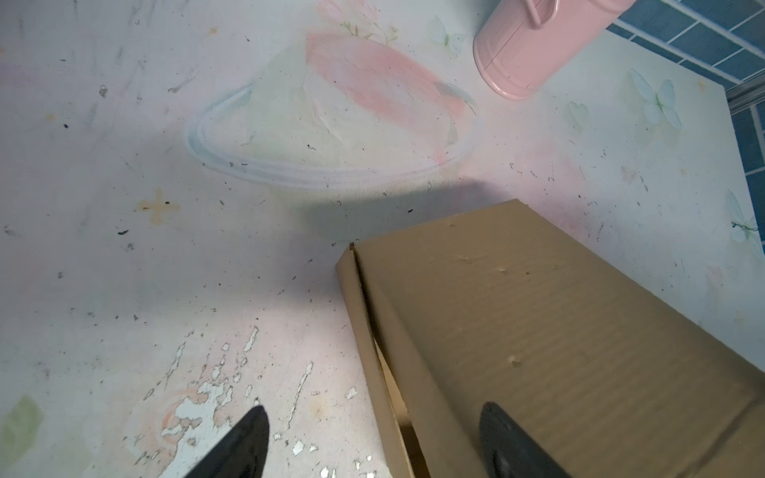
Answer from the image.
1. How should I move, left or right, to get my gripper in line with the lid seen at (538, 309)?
right
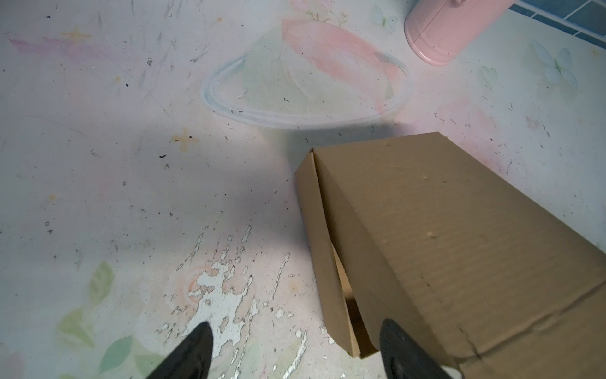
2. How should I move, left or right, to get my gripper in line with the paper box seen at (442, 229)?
right
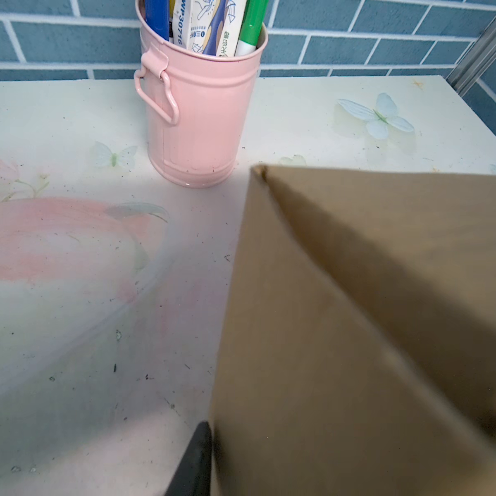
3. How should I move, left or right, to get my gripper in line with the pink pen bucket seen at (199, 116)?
left
